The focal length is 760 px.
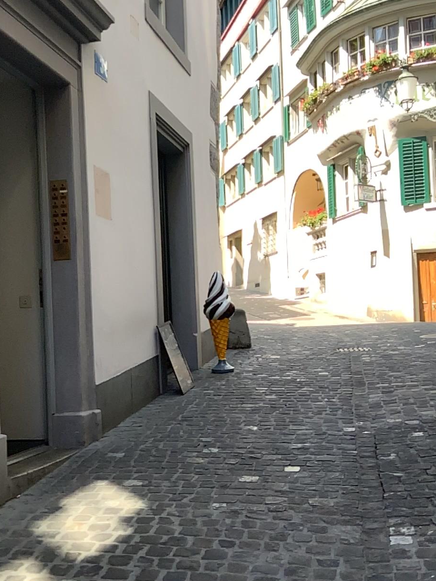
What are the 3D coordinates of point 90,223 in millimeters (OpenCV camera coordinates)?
(-832, -438, 4952)

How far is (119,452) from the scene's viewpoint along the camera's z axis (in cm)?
445

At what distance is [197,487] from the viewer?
3713 millimetres

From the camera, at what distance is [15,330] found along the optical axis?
490 cm

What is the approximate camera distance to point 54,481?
3.94 metres

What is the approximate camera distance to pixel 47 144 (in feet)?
16.1

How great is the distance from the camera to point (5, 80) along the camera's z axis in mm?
4586

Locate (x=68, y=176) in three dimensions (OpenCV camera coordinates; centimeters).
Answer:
(-95, -73, 486)

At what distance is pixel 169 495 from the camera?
3618 millimetres

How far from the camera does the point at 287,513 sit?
3.33 meters

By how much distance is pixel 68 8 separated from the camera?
15.3 ft
